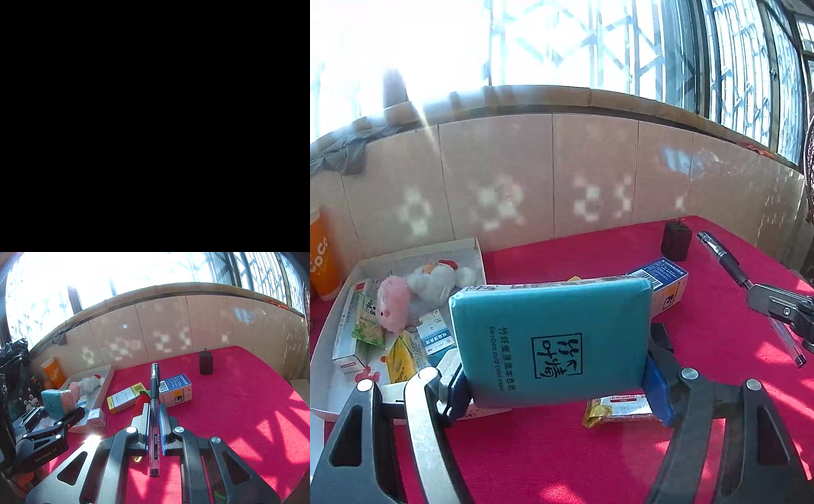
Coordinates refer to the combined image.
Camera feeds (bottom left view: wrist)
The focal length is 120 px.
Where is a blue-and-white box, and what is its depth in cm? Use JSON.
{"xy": [175, 390], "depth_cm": 26.4}
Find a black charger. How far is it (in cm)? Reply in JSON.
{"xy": [206, 365], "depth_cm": 33.7}
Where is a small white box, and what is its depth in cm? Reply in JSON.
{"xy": [98, 419], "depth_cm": 24.5}
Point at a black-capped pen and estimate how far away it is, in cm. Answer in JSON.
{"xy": [154, 399], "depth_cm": 13.0}
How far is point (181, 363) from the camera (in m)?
0.45
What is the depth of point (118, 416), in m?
0.30
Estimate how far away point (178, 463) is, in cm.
17.2
